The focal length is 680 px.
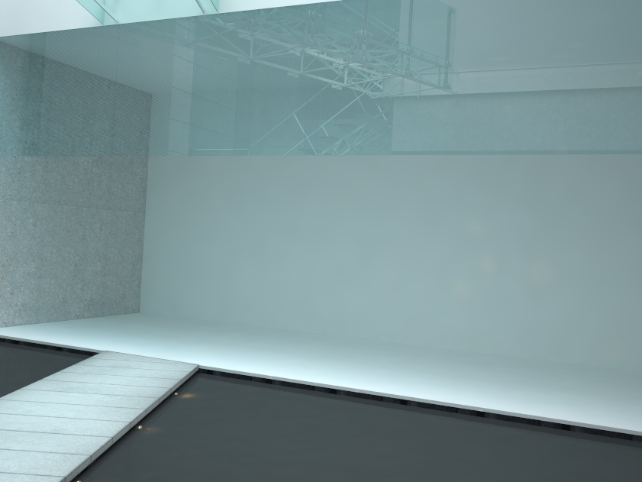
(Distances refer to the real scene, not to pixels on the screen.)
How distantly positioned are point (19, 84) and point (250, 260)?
9.67 feet

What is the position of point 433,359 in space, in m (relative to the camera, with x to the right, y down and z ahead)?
(0.99, 1.04, 5.94)

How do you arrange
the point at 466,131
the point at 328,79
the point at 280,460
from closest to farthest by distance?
the point at 280,460 → the point at 466,131 → the point at 328,79

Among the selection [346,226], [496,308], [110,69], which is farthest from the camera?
[346,226]

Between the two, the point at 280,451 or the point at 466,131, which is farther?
the point at 466,131

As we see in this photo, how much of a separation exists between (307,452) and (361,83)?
2.49m

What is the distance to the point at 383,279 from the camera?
6.91 metres

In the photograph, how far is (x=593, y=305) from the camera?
20.0 feet

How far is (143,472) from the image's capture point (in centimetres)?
290

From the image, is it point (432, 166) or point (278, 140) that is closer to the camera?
point (278, 140)

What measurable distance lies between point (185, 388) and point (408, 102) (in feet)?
7.92

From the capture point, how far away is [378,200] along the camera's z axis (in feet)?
22.8

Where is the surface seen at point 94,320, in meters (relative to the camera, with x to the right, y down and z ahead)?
(-2.43, 0.85, 7.24)

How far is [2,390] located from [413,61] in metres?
3.34

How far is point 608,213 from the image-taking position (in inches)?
239

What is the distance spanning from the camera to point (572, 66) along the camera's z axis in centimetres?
405

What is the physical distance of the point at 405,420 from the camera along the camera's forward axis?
4020 mm

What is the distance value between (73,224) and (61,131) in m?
1.65

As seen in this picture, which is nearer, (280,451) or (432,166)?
(280,451)

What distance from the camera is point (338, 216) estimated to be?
713 cm

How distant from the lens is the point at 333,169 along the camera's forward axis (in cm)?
717

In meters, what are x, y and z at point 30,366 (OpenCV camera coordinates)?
(-2.13, 0.92, 4.96)

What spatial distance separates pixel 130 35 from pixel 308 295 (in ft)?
10.5
